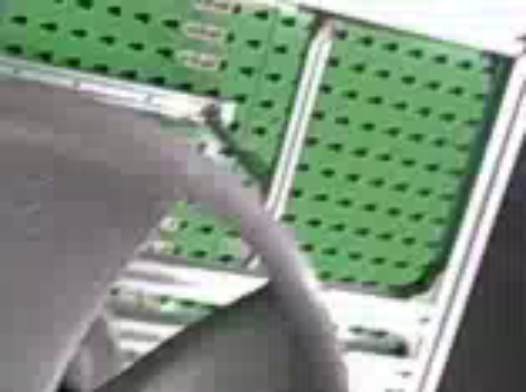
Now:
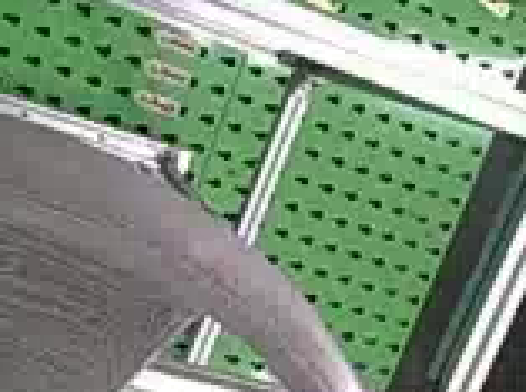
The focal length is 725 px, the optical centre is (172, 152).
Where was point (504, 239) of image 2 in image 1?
[483, 146]
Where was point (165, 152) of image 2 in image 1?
[210, 106]
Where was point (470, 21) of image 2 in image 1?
out of view
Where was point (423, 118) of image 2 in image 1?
[456, 49]
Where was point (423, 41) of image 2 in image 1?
out of view
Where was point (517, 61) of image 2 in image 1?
out of view
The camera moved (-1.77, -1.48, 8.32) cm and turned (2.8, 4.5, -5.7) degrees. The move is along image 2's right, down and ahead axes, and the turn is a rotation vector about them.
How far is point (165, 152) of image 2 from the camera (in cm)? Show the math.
Same point in image 1: (210, 106)
Lens distortion: small
Corrected for the turn = (210, 106) rotated by (-2.8, -4.5, 5.7) degrees = (156, 143)
Shift in x = 156 - 165 = -9 px, too small to triangulate
Estimated depth ≈ 116.8 cm
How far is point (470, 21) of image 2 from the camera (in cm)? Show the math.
Same point in image 1: out of view, so can't triangulate
Estimated depth ≈ 126.0 cm
